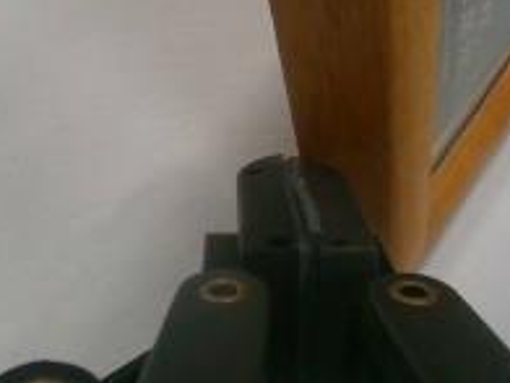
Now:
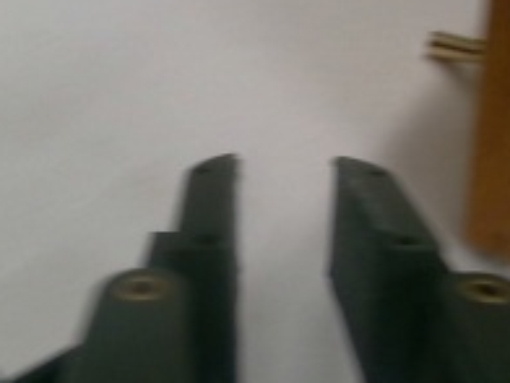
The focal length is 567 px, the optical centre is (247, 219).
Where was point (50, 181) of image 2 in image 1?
out of view
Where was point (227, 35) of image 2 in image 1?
[48, 26]
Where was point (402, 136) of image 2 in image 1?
[264, 125]
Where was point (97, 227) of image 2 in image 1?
out of view
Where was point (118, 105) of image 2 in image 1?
out of view
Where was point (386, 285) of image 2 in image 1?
moved
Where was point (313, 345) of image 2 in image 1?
out of view
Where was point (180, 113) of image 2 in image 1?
out of view
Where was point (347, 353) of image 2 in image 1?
out of view
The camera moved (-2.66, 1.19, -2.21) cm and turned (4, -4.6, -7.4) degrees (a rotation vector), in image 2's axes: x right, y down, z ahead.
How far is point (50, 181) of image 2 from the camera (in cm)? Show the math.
Same point in image 1: out of view, so can't triangulate
Estimated depth ~ 14.0 cm
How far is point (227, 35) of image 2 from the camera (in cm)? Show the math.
Same point in image 1: (48, 26)
Lens distortion: small
Without the rotation = (48, 26) rotated by (-4, 4.6, 7.4) degrees = (124, 53)
Shift in x = 124 - 227 = -103 px
Pixels from centre = 124 - 247 = -123 px
Depth = (focal length * move right - pixels from centre * move ahead) / shift = (567 * (-2.66) - (-123) * (-2.21)) / (-103) = (-1508.22 - 271.83) / (-103) = -1780.05 / (-103) = 17.3 cm
